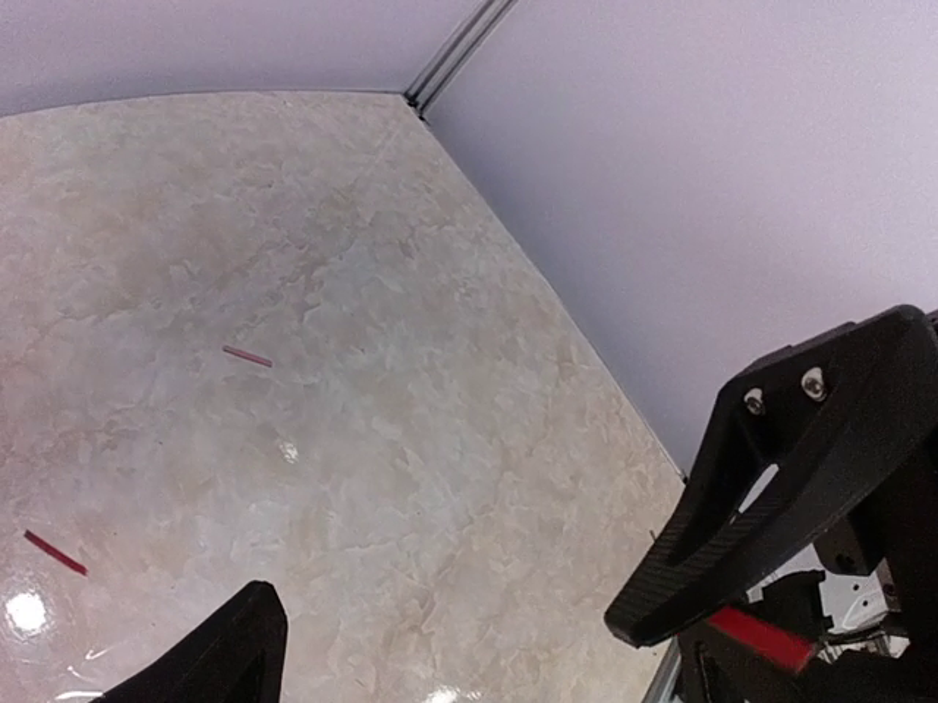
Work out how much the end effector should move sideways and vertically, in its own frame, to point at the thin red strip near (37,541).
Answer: 22.4 centimeters to the left and 8.3 centimeters down
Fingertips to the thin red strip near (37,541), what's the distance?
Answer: 24.8 centimeters
